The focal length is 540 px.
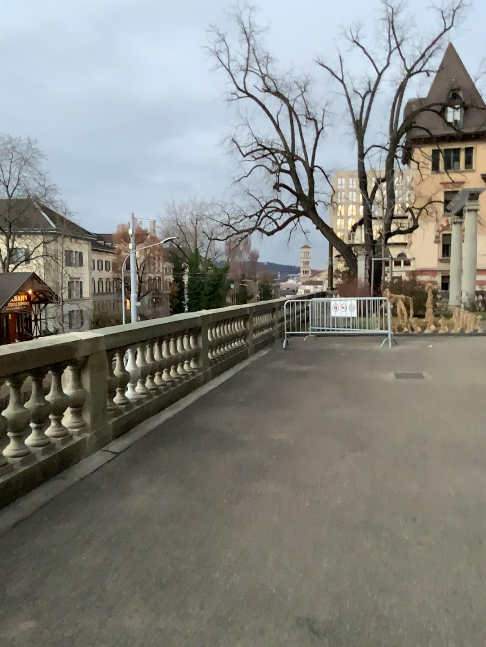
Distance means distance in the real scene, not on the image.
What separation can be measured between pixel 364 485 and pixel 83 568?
6.61 ft

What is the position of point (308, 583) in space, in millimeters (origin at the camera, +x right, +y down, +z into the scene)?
(333, 1335, 2670)

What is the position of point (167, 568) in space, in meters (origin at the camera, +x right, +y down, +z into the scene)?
(-0.40, 1.35, 2.86)

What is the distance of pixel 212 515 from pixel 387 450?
1838 millimetres

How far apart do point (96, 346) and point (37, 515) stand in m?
1.66

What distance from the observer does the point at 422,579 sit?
2662 millimetres

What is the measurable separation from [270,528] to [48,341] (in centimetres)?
213

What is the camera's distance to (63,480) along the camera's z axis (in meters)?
4.12

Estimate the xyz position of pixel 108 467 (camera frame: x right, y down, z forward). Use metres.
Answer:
(-1.10, 1.25, 4.43)

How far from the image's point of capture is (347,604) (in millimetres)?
2488

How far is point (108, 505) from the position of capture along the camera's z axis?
369 cm

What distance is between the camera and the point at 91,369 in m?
4.83

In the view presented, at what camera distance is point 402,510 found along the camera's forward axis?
344cm

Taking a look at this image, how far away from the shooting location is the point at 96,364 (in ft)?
15.9

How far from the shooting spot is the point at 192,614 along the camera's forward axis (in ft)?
8.09

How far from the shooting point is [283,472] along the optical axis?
4219 millimetres
